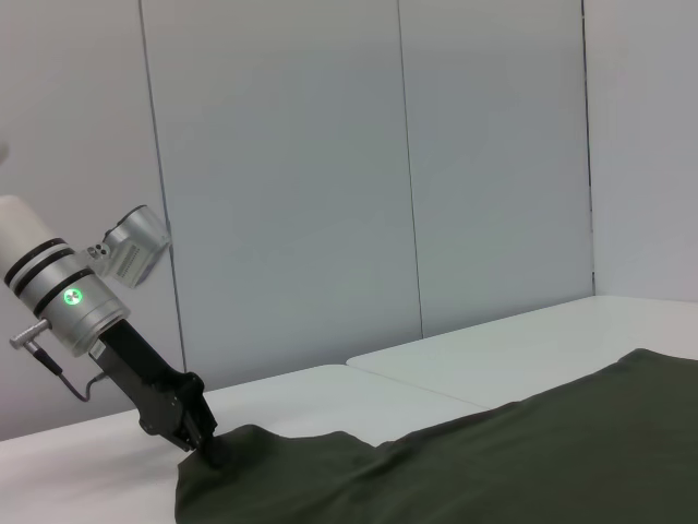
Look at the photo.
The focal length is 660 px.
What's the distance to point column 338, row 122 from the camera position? 995 mm
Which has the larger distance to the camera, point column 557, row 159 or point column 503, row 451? point column 557, row 159
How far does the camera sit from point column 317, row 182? 986 mm
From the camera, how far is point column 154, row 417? 603 mm
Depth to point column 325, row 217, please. 997 mm
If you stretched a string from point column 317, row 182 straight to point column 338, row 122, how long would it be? 97 mm
